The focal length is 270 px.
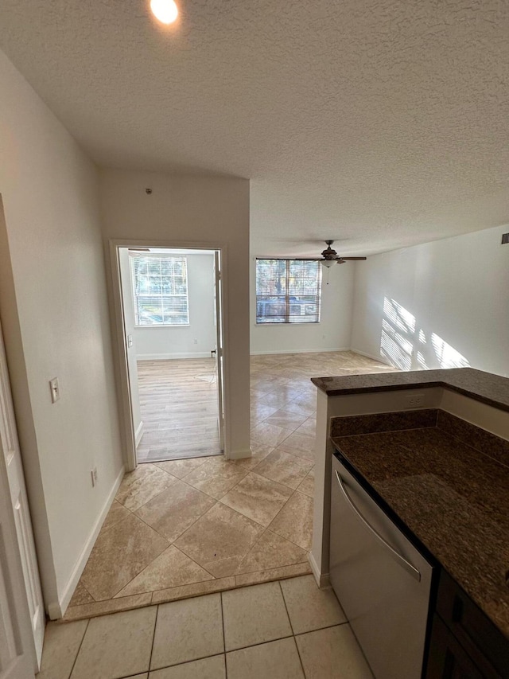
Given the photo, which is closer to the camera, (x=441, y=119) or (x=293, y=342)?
(x=441, y=119)

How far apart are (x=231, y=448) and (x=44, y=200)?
7.76 ft

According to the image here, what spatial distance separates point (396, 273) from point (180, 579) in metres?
6.44

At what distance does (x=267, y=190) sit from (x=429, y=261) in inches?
162

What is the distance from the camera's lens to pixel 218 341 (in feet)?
8.84

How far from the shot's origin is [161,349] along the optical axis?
686 cm

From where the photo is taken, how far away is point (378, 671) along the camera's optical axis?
1067mm

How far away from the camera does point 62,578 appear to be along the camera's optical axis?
56.0 inches

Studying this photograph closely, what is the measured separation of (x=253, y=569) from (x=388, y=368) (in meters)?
5.60

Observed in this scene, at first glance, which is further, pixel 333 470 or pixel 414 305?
pixel 414 305

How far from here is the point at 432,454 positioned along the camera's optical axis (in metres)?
1.22

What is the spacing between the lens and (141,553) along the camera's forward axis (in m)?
1.72

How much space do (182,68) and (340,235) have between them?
12.7 feet

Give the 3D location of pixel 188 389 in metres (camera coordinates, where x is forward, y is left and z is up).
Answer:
(4.75, 1.16, -0.88)

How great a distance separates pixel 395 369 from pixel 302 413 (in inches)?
132

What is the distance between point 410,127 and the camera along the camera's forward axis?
5.23 ft

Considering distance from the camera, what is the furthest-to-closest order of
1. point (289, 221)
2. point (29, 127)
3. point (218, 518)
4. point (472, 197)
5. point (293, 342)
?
point (293, 342) > point (289, 221) > point (472, 197) > point (218, 518) > point (29, 127)

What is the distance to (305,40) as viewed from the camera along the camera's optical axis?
3.39 ft

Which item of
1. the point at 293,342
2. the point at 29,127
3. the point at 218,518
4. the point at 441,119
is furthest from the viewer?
the point at 293,342

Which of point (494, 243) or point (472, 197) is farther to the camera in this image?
point (494, 243)

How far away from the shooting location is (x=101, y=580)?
1.56m

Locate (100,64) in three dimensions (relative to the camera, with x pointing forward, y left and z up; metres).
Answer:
(1.15, 0.65, 1.16)

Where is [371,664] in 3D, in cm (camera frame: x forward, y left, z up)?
(112, -48, -134)
